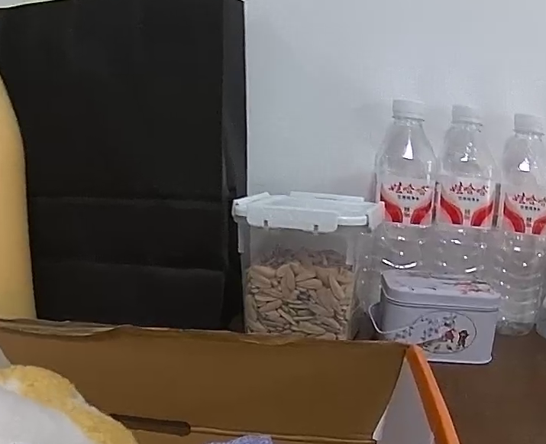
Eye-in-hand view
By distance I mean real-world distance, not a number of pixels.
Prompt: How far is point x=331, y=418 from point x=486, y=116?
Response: 38.5 centimetres

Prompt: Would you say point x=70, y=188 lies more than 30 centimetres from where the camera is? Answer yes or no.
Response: yes

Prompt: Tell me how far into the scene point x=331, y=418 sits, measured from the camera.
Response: 33.1 centimetres

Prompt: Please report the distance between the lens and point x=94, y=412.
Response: 24.0 centimetres

